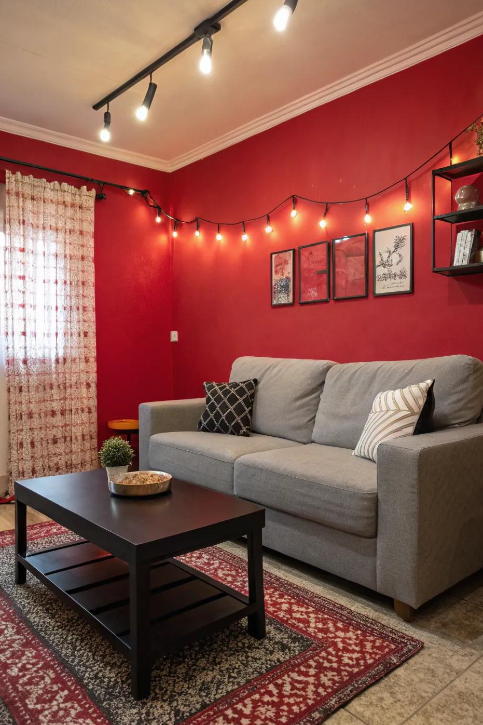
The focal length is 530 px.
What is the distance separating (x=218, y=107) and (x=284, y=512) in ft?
9.37

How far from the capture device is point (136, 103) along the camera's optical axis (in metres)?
3.67

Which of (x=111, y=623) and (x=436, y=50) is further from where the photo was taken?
(x=436, y=50)

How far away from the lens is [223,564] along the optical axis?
256cm

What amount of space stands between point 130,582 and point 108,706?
0.35 metres

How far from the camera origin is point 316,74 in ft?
10.7

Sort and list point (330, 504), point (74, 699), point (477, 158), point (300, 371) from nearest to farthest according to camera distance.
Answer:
1. point (74, 699)
2. point (330, 504)
3. point (477, 158)
4. point (300, 371)

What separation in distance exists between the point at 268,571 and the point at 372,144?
8.40ft

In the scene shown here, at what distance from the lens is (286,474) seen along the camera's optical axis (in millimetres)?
2377

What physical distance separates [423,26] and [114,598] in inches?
122

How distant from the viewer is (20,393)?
155 inches

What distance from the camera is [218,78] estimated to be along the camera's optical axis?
3313 mm

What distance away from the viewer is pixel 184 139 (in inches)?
170

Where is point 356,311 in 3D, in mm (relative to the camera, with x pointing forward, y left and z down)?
(3380, -740, -326)

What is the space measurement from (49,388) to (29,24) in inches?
94.7

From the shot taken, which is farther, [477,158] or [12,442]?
[12,442]

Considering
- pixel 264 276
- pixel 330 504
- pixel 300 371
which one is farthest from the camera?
pixel 264 276

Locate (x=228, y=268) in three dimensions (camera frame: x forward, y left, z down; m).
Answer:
(4.34, 0.11, -0.78)

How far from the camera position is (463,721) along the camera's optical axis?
144cm

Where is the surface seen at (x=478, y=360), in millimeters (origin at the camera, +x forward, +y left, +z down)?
(2546, -1156, -11)

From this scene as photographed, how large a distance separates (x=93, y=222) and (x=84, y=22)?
5.87ft

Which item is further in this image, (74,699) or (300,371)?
(300,371)

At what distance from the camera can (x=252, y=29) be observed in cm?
277
